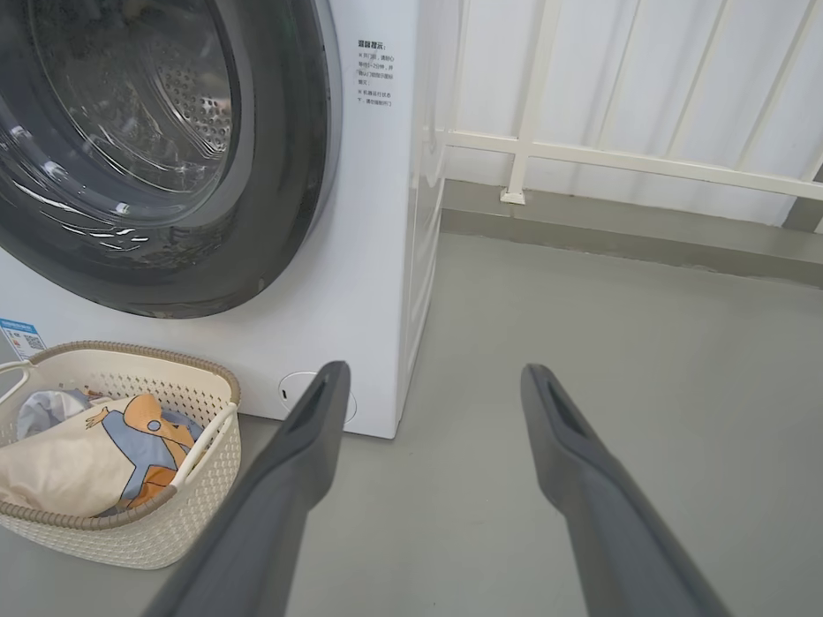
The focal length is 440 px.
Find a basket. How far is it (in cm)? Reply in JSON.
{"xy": [141, 539], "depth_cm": 39.0}
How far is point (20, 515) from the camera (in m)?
0.363
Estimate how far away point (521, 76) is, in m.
1.064
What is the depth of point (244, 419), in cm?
61.0
